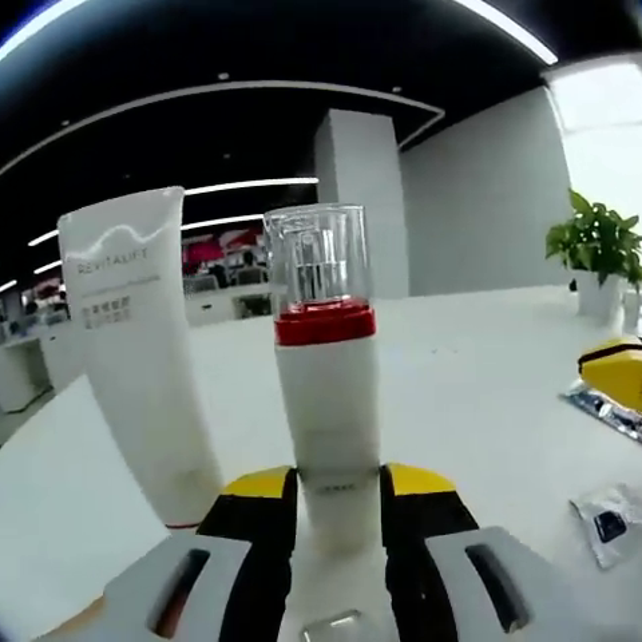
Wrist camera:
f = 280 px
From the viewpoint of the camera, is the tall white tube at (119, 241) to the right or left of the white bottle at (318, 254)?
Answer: left
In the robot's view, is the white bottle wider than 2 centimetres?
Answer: yes
